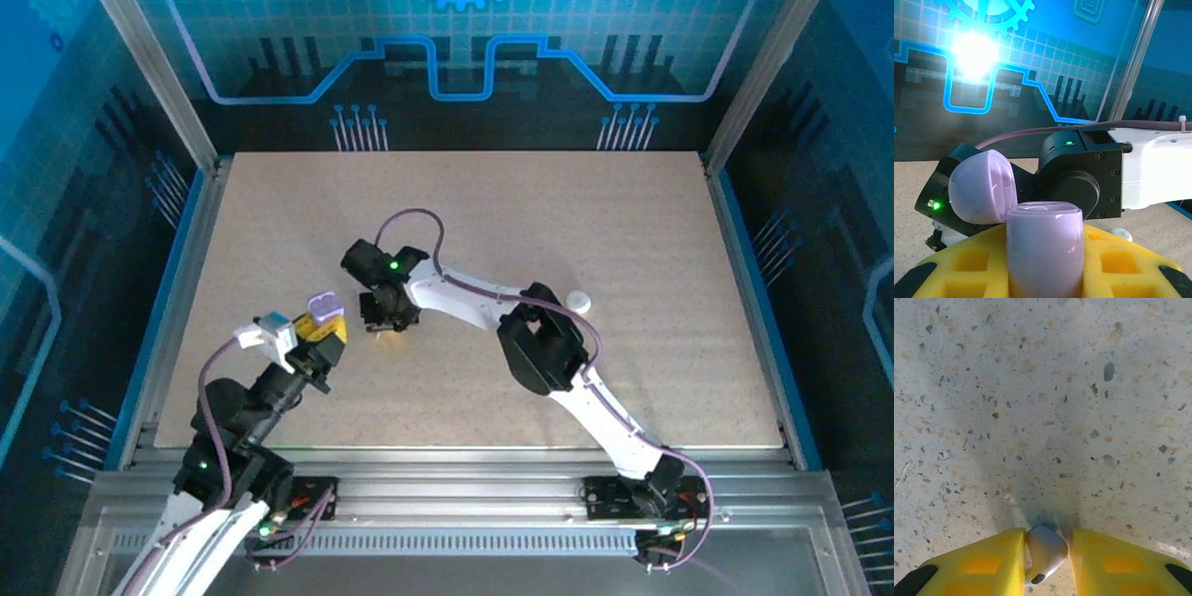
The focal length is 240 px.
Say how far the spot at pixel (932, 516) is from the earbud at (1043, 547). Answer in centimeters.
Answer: 5.4 cm.
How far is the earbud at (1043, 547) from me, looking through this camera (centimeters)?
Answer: 8.7 cm.
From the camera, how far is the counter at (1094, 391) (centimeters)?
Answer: 7.7 cm.
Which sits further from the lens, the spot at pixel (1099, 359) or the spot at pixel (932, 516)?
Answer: The spot at pixel (932, 516).
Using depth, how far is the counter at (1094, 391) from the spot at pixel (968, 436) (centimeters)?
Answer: 5.0 cm.
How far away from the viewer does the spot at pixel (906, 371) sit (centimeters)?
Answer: 9.3 cm.
